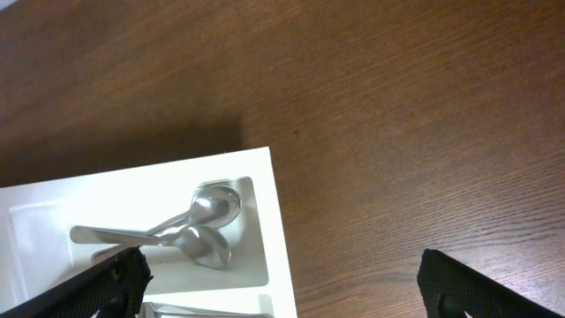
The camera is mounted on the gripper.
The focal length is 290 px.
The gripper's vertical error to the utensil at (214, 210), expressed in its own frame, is 87 mm down.
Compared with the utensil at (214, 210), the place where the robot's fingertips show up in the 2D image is lower.
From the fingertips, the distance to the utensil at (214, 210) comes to 188 mm.
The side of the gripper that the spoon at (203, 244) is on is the left.
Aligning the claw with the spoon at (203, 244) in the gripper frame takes 75 mm left and 119 mm down.
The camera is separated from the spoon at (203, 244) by 275 mm.
